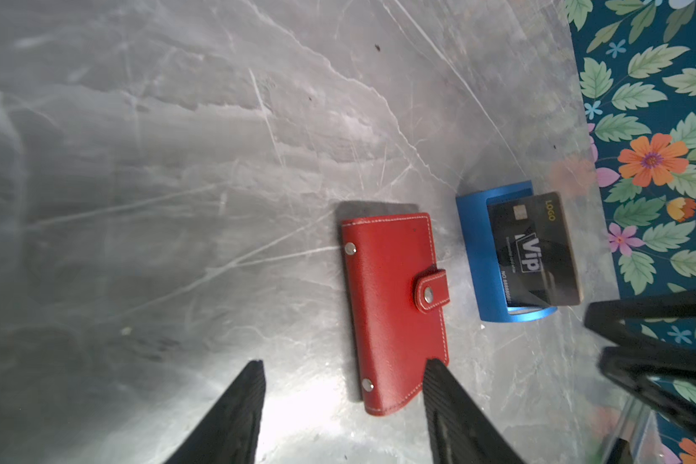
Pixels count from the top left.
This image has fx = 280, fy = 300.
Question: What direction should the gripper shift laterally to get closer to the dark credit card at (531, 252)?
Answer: right

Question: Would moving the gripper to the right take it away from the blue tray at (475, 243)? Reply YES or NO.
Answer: NO

